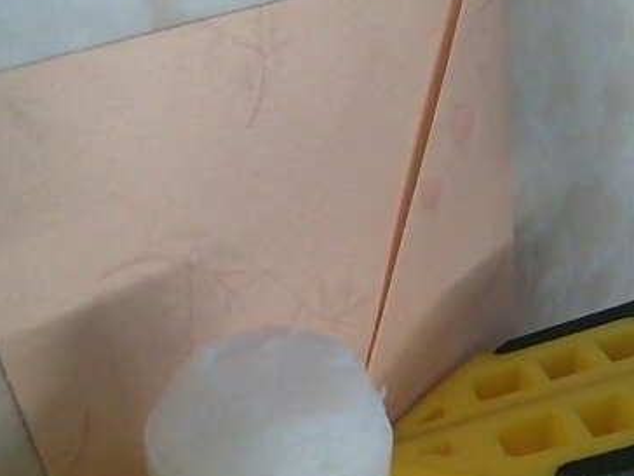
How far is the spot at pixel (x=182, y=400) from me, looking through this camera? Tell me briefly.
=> In this image, the depth of the spot at pixel (x=182, y=400) is roughly 59 millimeters.
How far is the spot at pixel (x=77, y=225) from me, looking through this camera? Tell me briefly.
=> In this image, the depth of the spot at pixel (x=77, y=225) is roughly 78 millimeters.
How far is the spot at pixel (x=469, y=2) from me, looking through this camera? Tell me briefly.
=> In this image, the depth of the spot at pixel (x=469, y=2) is roughly 137 millimeters.
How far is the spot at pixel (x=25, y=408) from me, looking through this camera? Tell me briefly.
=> In this image, the depth of the spot at pixel (x=25, y=408) is roughly 75 millimeters.
